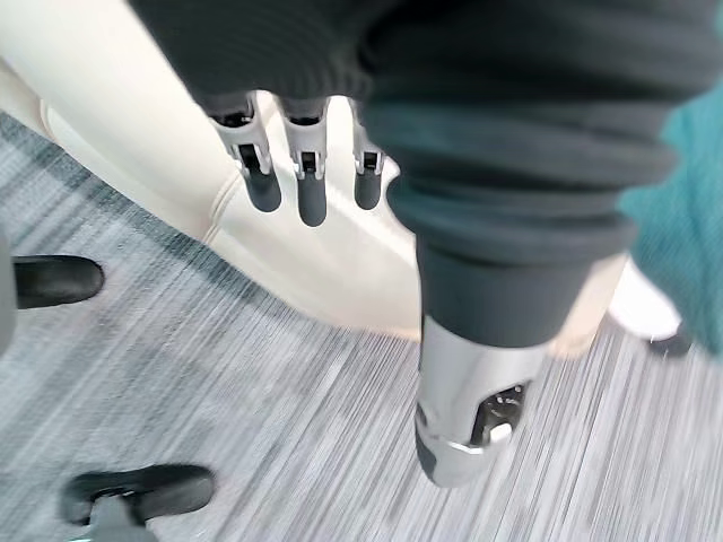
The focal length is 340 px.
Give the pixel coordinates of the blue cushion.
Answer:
(679, 226)

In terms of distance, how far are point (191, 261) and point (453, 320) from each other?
1.903ft

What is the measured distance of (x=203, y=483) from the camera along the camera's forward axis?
0.534m

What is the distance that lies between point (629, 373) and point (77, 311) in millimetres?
1415

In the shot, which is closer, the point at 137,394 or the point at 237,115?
the point at 237,115

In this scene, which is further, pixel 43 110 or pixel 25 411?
pixel 25 411

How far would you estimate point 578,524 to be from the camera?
0.914m

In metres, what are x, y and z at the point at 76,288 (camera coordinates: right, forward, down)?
(-0.408, 0.477, 0.013)

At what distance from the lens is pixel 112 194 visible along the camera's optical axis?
52.5 centimetres

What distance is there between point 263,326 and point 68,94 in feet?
1.335

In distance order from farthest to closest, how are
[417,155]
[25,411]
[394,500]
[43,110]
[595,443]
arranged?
1. [595,443]
2. [394,500]
3. [25,411]
4. [43,110]
5. [417,155]

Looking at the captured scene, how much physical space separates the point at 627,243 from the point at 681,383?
1.662 meters

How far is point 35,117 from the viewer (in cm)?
37.3

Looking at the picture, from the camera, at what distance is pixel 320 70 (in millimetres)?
61

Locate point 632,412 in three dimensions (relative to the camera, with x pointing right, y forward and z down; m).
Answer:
(0.825, 1.086, 0.423)

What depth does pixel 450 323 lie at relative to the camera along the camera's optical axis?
2.95 inches

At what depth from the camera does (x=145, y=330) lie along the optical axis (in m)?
0.527

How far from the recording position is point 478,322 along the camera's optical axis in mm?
71
